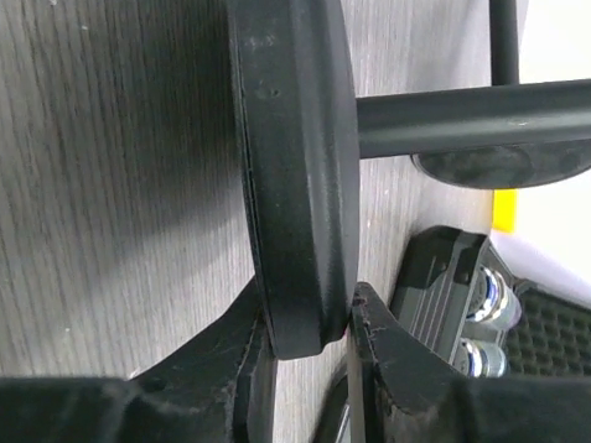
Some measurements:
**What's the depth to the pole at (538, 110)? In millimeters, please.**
136 millimeters

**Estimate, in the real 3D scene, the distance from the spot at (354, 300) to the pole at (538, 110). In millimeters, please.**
70 millimeters

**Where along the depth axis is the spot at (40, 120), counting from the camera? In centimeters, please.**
12.5 centimeters

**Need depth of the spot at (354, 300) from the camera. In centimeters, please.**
12.1 centimeters

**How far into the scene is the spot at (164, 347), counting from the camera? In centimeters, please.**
17.9 centimeters

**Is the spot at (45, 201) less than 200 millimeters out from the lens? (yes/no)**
Yes

